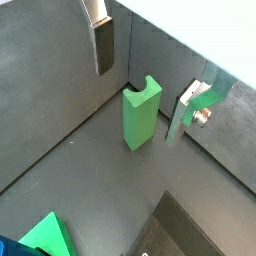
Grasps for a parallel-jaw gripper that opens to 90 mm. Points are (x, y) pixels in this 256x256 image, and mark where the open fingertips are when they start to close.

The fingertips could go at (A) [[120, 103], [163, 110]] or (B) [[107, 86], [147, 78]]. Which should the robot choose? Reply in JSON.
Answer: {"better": "A", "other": "misses"}

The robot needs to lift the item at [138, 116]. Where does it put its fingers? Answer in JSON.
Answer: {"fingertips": [[121, 116], [161, 100]]}

